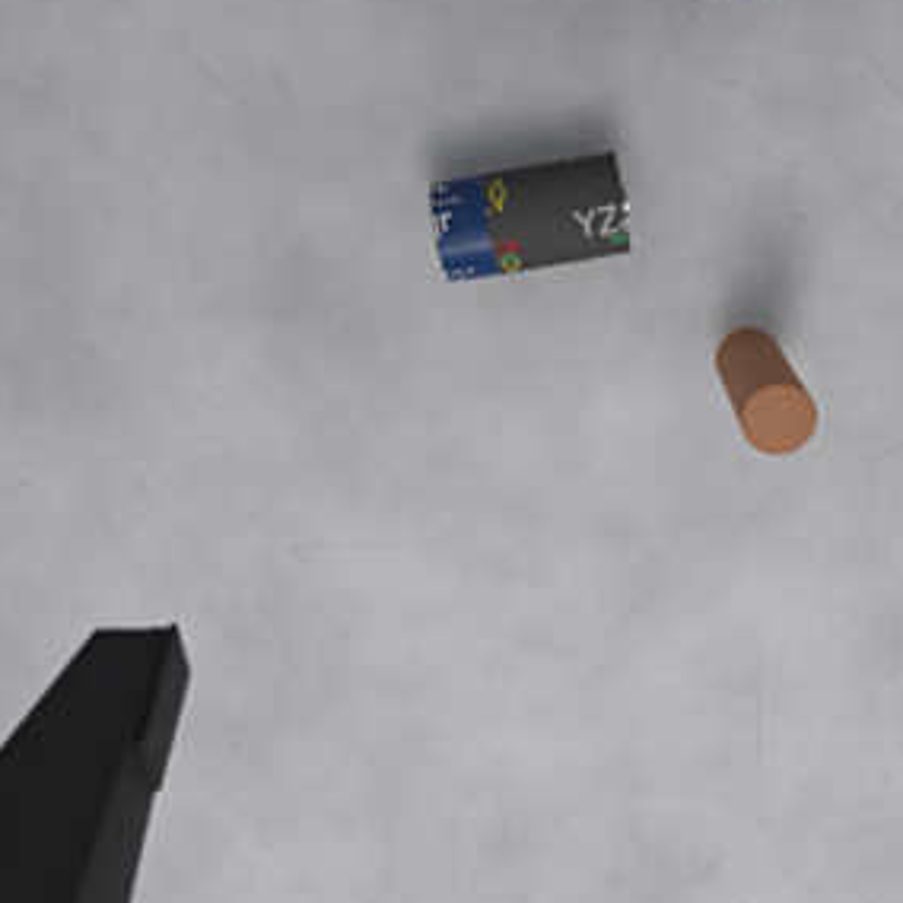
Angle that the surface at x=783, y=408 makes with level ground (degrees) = 0
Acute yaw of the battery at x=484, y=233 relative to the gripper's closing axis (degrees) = 10
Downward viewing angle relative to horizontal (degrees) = 71
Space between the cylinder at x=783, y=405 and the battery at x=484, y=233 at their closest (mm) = 48
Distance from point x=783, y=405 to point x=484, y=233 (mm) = 108
